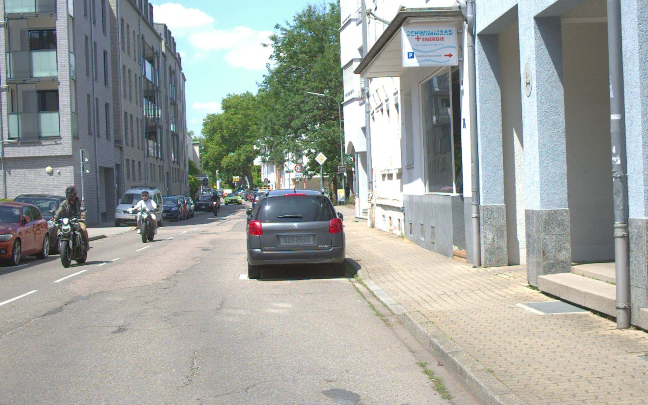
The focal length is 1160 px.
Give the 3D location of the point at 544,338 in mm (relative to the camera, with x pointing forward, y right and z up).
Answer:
(10792, 2075, -1295)

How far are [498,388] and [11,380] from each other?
13.3 ft

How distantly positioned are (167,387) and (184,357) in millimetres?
1714

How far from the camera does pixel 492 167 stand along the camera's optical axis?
18.0 meters

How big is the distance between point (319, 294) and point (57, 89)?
130 feet

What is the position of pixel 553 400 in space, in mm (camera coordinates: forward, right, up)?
(7750, 1551, -1348)

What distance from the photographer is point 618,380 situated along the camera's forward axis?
326 inches

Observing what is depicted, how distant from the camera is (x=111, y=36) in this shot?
61561mm

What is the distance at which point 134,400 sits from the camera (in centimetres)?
852

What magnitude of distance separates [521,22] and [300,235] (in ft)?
17.3

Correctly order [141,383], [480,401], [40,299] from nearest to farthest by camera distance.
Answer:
[480,401]
[141,383]
[40,299]

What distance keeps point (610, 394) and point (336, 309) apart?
7.25m

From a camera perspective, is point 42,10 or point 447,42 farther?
point 42,10

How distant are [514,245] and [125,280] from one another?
669 cm

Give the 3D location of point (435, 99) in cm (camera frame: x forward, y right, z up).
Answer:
(2440, 240, 207)

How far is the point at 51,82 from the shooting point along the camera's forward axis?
5393 cm

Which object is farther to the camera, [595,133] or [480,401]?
[595,133]

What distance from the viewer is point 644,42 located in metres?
10.2

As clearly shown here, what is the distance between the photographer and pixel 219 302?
1601 cm

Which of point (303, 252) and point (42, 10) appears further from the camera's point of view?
point (42, 10)

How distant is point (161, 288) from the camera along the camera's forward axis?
1854cm

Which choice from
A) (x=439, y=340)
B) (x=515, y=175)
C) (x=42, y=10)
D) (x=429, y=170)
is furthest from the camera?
(x=42, y=10)

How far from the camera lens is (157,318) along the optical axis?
45.8 feet
